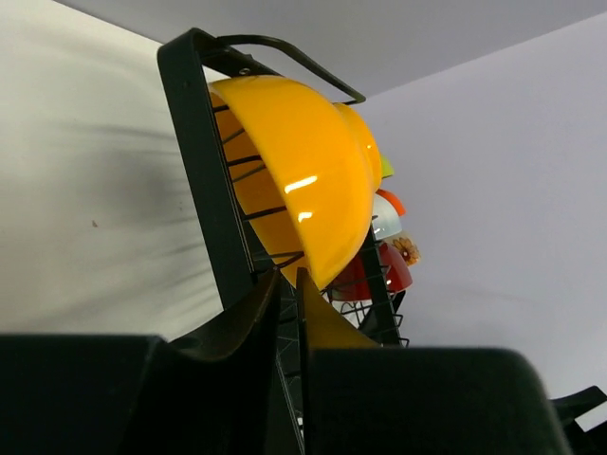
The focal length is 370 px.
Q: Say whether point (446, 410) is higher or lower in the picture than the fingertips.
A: Lower
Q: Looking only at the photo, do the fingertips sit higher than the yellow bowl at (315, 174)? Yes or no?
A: No
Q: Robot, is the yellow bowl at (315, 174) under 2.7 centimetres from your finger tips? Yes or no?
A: No
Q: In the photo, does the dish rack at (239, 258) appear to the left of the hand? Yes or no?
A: Yes
